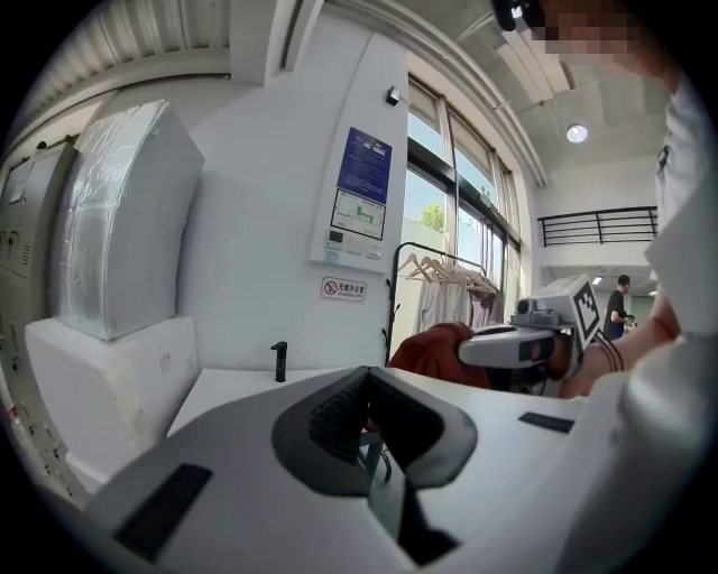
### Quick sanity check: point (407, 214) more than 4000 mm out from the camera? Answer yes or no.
no

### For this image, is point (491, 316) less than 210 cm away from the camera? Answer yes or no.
yes

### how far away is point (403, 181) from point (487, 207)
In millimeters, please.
approx. 1956 mm

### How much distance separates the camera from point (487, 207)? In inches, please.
approx. 79.6 in

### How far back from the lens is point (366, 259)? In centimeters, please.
approx. 88.4 cm

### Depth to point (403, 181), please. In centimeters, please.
approx. 99.1 cm

